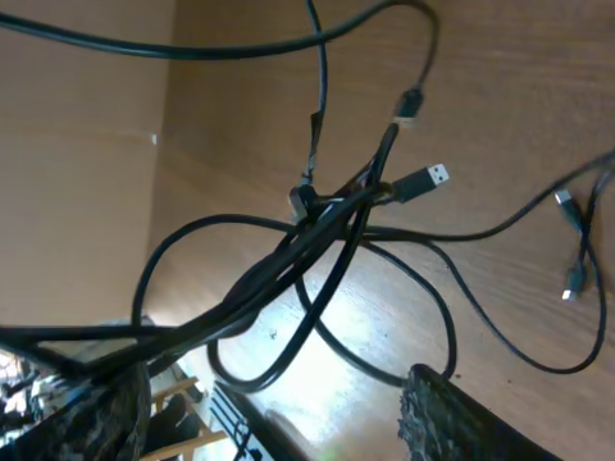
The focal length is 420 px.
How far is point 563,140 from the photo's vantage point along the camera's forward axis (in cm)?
31.1

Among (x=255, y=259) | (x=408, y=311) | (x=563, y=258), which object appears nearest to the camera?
(x=563, y=258)

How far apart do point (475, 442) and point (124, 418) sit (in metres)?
0.06

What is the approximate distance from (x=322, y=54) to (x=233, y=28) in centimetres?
20.8

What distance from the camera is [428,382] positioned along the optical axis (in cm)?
8.3

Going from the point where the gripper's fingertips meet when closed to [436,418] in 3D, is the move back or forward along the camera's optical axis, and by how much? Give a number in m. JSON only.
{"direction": "back", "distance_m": 0.017}

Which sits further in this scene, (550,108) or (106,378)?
(550,108)

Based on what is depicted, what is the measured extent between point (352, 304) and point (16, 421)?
1.91 metres

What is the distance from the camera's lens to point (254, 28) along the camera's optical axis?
1.885 ft

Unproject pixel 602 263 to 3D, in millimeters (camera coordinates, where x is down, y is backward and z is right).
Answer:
(22, -297, 202)

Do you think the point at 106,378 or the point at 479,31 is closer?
the point at 106,378

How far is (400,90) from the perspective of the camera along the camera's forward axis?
409 mm

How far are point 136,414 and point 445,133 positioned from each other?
1.165 ft

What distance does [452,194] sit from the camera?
1.227 feet

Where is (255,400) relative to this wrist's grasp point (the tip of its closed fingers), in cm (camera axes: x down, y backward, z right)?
(21.3, -50.8, -7.0)

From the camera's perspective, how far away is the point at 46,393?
1.76 metres

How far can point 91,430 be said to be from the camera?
0.210 ft

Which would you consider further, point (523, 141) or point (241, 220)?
point (241, 220)

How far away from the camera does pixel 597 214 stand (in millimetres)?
297

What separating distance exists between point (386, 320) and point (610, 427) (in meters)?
0.19

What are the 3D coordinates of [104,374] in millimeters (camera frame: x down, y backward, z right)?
(28, -79, -40)

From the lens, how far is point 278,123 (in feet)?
1.78

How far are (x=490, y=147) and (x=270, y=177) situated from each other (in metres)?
0.29

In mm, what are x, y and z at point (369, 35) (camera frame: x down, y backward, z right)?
(-202, -433, 64)

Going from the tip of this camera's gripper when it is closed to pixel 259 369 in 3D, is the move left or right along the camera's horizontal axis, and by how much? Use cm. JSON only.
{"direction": "left", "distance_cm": 6.3}

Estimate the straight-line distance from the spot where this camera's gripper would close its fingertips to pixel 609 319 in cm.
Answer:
29.2

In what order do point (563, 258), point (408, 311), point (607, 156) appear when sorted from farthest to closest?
point (408, 311)
point (563, 258)
point (607, 156)
